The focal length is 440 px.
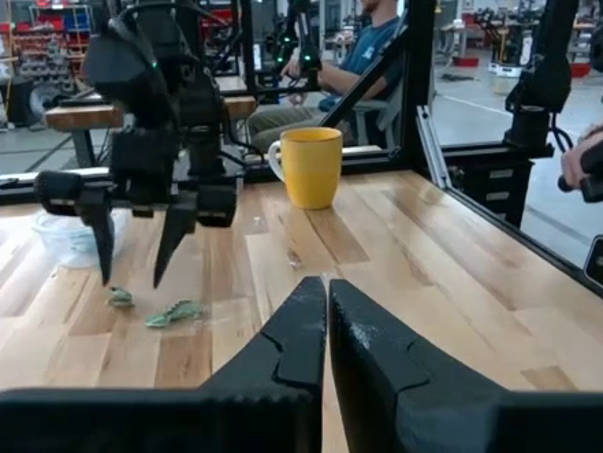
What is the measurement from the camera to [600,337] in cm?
36.6

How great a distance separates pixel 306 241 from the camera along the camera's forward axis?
54.3cm

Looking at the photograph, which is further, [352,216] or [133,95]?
[352,216]

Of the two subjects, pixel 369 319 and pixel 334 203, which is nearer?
pixel 369 319

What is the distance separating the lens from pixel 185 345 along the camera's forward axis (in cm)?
36.9

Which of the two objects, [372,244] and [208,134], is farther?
[208,134]

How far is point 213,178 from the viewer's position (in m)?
0.733

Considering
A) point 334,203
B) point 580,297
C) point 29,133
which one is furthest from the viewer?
point 29,133

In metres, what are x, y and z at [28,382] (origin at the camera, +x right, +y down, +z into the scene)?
(-0.210, 0.119, 0.331)

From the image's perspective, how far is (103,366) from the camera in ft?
1.141

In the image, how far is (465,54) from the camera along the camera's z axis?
4.370 m

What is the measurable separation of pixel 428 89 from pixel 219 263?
0.476 metres

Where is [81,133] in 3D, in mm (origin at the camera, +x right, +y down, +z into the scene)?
(-798, -337, 1577)

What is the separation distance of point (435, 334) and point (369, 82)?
18.61 inches

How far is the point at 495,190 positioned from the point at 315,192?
1.197 feet

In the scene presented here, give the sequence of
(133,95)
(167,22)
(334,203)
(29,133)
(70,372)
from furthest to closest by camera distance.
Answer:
1. (29,133)
2. (334,203)
3. (167,22)
4. (133,95)
5. (70,372)

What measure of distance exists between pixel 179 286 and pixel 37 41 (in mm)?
4610

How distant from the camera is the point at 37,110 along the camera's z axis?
4221 millimetres

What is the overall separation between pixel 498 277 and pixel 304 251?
20.9cm

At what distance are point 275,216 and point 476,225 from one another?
10.37 inches

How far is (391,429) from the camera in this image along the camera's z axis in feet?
0.208

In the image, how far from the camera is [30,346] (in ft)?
1.216

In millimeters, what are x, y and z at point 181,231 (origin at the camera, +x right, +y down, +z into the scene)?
(-117, 5, 428)
